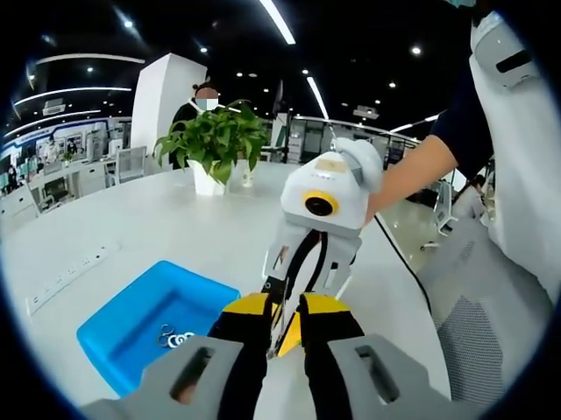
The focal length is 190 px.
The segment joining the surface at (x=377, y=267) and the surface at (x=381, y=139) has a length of 592.1cm.
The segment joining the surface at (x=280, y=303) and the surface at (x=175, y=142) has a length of 55.4cm.
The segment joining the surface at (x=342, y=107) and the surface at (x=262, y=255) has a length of 560.7cm.
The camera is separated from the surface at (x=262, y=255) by 33.1cm.
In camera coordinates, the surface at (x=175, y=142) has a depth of 47.7cm.
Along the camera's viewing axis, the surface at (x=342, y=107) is 464.2cm out.
